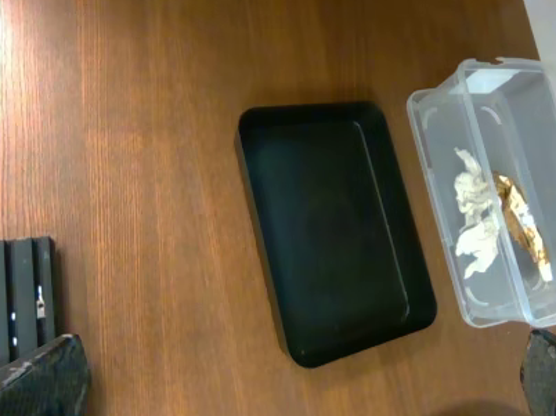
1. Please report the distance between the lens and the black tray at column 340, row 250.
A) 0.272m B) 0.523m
B
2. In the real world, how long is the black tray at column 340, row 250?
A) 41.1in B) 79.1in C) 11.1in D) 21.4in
C
